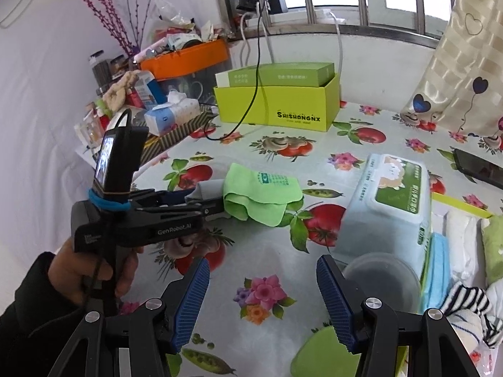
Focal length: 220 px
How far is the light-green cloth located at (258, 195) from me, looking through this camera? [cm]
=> 29.2
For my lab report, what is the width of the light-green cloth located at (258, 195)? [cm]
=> 8.9
